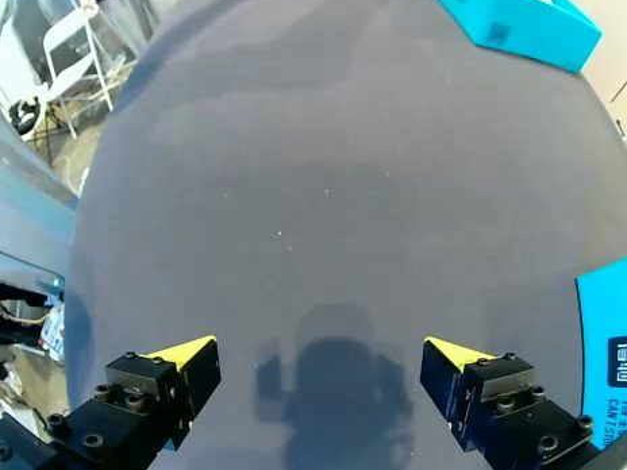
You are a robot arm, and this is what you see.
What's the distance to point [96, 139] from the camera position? That's 1418 millimeters.
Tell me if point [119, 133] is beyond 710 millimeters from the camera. no
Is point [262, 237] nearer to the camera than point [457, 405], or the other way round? That's point [457, 405].
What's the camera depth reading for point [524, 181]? Roughly 268 millimeters from the viewpoint.
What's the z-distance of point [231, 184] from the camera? Looks like 294 millimeters.
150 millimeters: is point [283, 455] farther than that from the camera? yes
